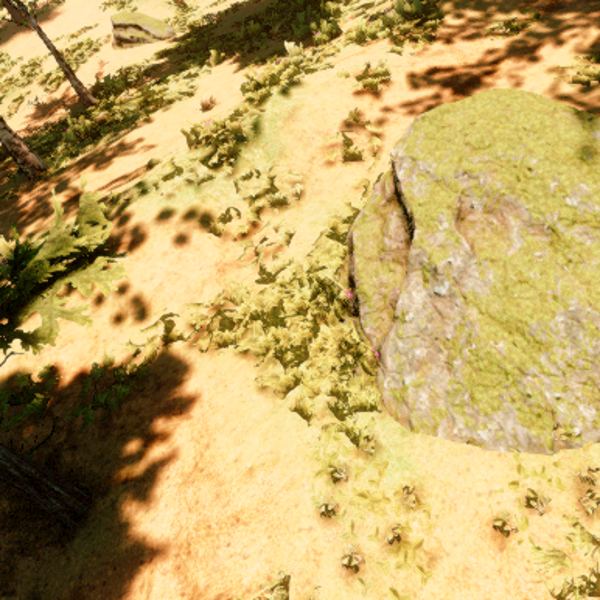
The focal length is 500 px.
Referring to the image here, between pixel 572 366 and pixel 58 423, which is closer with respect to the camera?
pixel 572 366

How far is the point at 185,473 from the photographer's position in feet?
14.3

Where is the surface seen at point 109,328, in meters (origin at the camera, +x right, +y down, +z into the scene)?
(-2.20, 0.31, 5.95)

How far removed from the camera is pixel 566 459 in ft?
10.9

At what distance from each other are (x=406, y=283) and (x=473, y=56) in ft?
15.8

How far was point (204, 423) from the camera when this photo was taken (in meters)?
4.64

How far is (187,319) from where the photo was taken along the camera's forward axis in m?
5.69

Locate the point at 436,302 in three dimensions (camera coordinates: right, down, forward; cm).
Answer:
(108, 1, 390)

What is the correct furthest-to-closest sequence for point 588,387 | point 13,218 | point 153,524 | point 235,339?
point 13,218 → point 235,339 → point 153,524 → point 588,387

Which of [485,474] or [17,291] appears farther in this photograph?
[17,291]

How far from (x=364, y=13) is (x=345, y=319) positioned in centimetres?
793

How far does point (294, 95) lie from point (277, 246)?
7.71 feet

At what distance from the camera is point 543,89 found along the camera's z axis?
19.7ft

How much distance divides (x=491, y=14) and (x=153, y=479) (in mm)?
8155

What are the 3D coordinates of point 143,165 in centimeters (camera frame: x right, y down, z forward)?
(-260, -227, 823)

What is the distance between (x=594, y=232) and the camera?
3.54 meters

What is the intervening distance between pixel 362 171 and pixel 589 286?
132 inches

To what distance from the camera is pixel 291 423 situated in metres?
4.28

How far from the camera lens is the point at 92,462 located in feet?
15.9

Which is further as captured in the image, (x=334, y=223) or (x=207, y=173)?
(x=207, y=173)

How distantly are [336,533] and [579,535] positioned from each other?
1506 millimetres

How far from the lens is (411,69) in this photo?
6954 mm

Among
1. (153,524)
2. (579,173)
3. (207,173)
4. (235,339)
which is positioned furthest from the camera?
(207,173)
